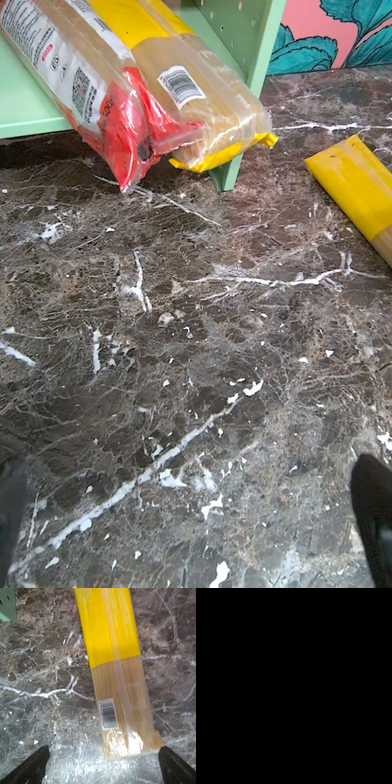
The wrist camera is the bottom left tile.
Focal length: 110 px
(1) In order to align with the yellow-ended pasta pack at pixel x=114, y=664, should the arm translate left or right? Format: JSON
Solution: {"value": "right"}
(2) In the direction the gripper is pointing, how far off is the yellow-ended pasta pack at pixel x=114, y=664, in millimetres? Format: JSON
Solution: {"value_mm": 89}
